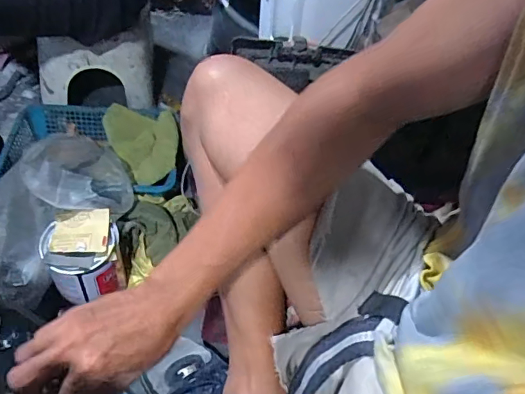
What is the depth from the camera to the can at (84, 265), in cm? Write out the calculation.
Edge pixels: (82, 210), (82, 304)
True size parallel to the image plane ~ 13.5 cm
Size in pixels = 304 - 210 = 94 px
Focal length ~ 470 px
Distance = focal length * true size / size in pixels = 470 * 13.5 / 94 = 67.5 cm
